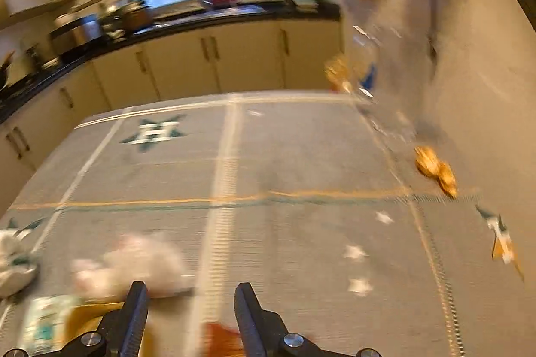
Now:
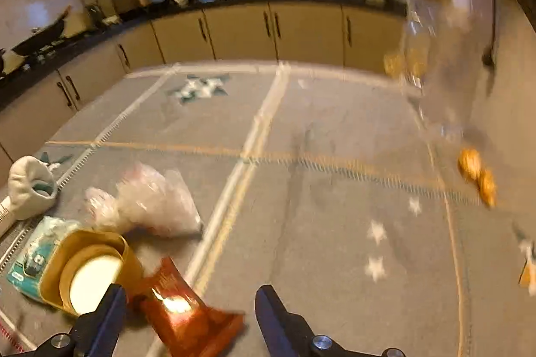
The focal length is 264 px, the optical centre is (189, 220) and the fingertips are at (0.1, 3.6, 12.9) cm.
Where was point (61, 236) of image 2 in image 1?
[54, 314]
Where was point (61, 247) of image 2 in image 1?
[60, 328]
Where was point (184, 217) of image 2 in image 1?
[177, 277]
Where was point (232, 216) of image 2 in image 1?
[218, 267]
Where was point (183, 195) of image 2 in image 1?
[171, 255]
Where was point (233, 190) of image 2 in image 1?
[213, 239]
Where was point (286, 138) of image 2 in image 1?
[252, 175]
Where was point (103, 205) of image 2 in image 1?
[93, 276]
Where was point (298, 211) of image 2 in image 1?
[279, 249]
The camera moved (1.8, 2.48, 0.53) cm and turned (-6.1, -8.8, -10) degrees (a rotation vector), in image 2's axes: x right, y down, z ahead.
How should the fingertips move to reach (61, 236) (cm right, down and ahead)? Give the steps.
Match in image 1: (54, 314)
Lens distortion: too large to triangulate
Depth by eye ≈ 20.6 cm
Right of the camera ≈ -11.0 cm
Down from the camera ≈ 1.3 cm
From the fingertips = (right, down, depth) - fingertips = (-11.0, 1.3, 20.6) - (0.1, 3.6, 12.9) = (-11.1, -2.3, 7.7) cm
Between the fingers? no
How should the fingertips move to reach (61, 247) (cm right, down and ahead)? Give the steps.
Match in image 1: (60, 328)
Lens distortion: too large to triangulate
Depth by eye ≈ 18.5 cm
Right of the camera ≈ -9.9 cm
Down from the camera ≈ 2.1 cm
From the fingertips = (right, down, depth) - fingertips = (-9.9, 2.1, 18.5) - (0.1, 3.6, 12.9) = (-10.0, -1.5, 5.6) cm
Between the fingers? no
